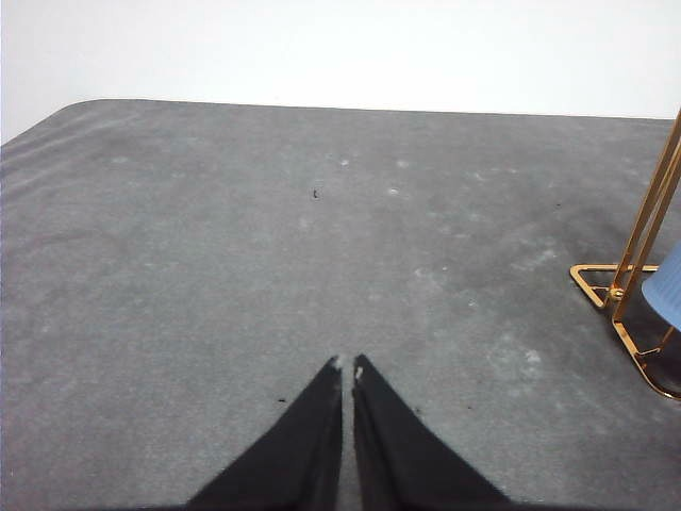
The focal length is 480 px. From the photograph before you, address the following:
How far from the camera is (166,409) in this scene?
0.839 feet

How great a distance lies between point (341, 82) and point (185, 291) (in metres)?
0.46

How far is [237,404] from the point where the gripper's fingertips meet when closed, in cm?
15.8

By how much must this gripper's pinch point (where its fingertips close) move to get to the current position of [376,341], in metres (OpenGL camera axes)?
(0.016, -0.024, -0.181)

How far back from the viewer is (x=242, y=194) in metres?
0.47

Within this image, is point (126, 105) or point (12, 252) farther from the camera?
point (126, 105)

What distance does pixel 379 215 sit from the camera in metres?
0.44

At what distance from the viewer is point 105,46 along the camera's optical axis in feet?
2.20

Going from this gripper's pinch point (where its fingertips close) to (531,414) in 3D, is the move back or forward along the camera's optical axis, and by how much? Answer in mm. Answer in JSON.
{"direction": "forward", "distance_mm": 137}

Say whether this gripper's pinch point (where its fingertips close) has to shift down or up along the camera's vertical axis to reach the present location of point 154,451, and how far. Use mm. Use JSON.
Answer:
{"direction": "down", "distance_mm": 65}

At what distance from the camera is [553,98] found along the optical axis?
71.1 cm

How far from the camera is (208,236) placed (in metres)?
0.40

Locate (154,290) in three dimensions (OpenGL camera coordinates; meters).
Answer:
(-0.136, -0.024, -0.341)

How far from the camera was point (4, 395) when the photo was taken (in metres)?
0.26

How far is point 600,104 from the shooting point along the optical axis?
0.72m

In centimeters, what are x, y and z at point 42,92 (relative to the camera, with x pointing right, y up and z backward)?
(-44.5, 23.8, -70.3)

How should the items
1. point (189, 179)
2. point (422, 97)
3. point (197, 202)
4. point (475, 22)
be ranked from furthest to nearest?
point (422, 97) > point (475, 22) > point (189, 179) > point (197, 202)

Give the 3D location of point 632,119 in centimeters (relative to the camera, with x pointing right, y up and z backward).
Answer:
(41.6, 20.0, -71.2)

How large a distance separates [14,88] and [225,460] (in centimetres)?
71.7

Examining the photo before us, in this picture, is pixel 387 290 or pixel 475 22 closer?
pixel 387 290

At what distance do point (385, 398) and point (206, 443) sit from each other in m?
0.17

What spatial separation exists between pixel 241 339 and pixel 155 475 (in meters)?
0.09

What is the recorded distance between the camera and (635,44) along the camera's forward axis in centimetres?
66.9

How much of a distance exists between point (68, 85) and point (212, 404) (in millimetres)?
638

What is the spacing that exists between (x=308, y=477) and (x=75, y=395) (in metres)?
0.24

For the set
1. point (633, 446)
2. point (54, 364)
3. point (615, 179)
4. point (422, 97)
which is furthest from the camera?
point (422, 97)

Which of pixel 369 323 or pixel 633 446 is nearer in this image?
pixel 633 446
